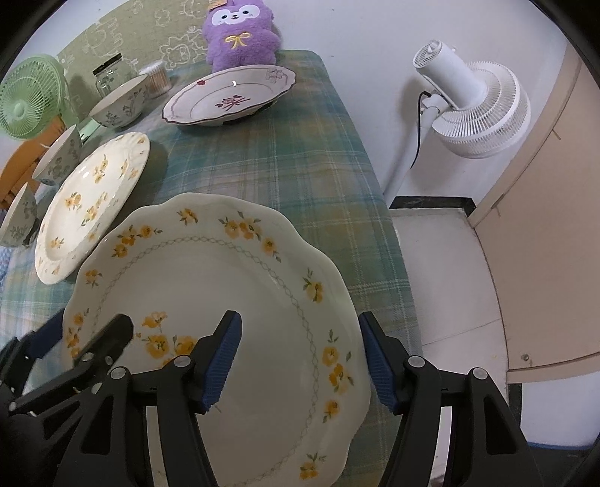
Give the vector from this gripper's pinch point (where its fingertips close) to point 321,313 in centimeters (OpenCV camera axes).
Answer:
(1.0, -0.9, -1.9)

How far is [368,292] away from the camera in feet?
0.47

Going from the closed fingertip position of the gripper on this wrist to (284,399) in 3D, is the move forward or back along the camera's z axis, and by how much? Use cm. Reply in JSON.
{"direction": "back", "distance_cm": 2.4}

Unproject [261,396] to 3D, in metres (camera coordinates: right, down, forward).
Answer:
(-0.020, 0.076, 0.109)

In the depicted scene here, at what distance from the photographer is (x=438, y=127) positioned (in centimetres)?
39.7

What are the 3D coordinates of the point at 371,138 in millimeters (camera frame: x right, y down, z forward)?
(234, -379, 644)

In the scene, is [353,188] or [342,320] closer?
[342,320]

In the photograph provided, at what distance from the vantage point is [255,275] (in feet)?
0.44

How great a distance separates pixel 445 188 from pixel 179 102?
42.68 inches

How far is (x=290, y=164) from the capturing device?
0.19 metres

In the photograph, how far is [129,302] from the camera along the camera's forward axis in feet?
0.43

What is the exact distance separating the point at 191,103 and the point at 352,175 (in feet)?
0.83

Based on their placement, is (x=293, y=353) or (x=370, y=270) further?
(x=370, y=270)

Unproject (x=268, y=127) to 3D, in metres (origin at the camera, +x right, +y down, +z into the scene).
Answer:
(-0.033, -0.141, 0.222)

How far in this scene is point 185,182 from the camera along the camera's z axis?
0.19m

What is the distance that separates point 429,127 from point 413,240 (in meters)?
0.64

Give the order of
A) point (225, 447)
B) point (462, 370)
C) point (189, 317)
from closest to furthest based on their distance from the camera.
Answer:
point (225, 447), point (189, 317), point (462, 370)

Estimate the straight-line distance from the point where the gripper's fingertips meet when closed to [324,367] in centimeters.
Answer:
3.4

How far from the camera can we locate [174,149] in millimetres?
221

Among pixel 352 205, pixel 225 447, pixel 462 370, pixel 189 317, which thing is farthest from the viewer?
pixel 462 370

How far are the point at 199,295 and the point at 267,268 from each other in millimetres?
49

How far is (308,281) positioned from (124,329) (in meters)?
0.09

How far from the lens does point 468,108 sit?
308 millimetres

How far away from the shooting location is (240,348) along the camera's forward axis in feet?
0.40

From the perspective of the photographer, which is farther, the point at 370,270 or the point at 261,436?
the point at 370,270

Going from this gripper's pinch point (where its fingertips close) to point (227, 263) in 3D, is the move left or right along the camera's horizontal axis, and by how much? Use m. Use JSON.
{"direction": "left", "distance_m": 0.045}

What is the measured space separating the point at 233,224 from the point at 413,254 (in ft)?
3.20
